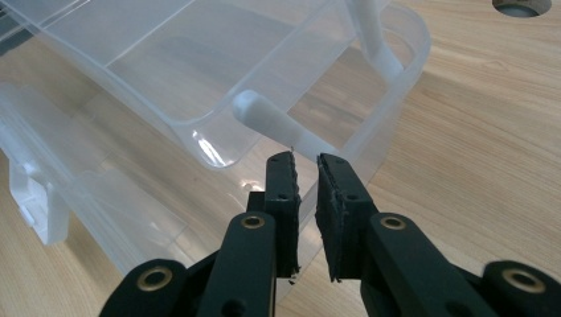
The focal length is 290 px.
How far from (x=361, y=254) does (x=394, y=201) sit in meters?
0.143

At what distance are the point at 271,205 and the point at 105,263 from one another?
20.4cm

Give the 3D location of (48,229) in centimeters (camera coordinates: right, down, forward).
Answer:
(-13.7, 4.2, 16.9)

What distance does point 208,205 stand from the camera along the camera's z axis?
231mm

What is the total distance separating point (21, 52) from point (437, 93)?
538 millimetres

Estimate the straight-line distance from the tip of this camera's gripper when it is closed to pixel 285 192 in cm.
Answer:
3.0

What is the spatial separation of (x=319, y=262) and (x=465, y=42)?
0.249 metres

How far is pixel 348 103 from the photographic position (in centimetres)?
26.0

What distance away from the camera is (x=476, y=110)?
23.3 cm

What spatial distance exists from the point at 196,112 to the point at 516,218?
273 millimetres

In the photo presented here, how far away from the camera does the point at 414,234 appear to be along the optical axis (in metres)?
0.067

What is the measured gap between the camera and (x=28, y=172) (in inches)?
6.07

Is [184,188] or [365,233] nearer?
[365,233]

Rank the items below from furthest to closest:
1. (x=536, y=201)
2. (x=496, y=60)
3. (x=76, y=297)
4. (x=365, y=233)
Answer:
1. (x=496, y=60)
2. (x=76, y=297)
3. (x=536, y=201)
4. (x=365, y=233)

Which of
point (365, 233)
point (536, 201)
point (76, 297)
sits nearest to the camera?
point (365, 233)

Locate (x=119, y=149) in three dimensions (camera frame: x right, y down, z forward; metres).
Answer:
(-0.156, -0.009, 0.279)

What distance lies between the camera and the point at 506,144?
213mm

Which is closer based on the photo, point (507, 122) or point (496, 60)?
point (507, 122)

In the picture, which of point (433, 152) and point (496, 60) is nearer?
point (433, 152)

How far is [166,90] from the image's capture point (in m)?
0.311

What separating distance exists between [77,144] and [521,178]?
0.389 meters

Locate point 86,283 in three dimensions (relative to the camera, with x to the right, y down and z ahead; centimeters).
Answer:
(-14.4, 9.3, 21.3)

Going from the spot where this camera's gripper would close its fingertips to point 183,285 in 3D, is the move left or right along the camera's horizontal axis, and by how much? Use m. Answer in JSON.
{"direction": "left", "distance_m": 0.028}

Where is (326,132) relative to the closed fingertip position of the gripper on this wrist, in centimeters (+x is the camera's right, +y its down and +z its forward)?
(3.1, -3.1, 13.5)

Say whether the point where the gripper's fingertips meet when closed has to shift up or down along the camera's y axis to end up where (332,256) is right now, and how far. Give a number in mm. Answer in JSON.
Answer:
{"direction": "down", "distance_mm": 19}

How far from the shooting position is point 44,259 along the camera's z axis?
0.230 m

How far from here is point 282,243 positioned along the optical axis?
81mm
